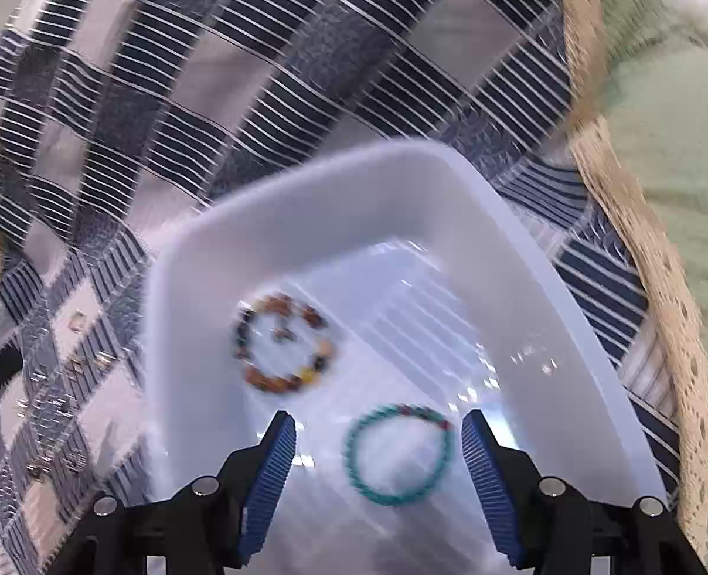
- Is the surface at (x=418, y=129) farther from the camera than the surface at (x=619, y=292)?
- yes
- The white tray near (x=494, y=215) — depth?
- 18.0 centimeters
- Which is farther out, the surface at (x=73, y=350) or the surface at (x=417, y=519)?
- the surface at (x=73, y=350)
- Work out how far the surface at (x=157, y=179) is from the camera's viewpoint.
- 31.8 centimeters
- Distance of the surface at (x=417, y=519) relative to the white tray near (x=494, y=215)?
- 17.1 centimeters
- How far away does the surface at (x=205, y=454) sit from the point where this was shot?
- 16.6 centimeters
